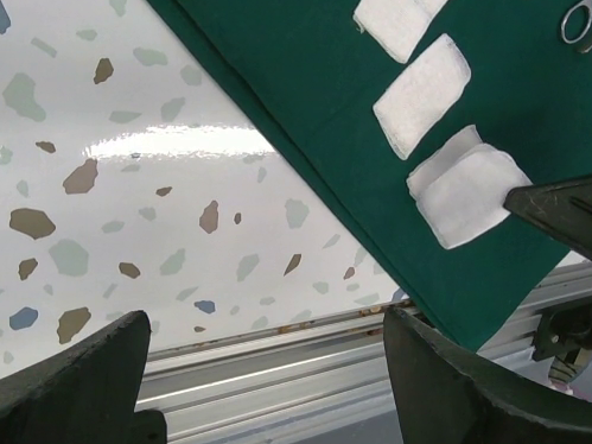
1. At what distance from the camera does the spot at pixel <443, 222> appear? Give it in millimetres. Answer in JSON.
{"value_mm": 317}
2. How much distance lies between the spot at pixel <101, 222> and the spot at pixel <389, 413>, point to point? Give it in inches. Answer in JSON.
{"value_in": 13.1}
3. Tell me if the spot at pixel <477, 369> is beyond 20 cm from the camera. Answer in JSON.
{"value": false}
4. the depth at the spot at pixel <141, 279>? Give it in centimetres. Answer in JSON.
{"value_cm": 27.3}
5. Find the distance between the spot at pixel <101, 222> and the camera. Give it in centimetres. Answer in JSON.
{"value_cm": 25.0}
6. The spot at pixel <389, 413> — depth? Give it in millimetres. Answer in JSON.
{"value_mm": 442}
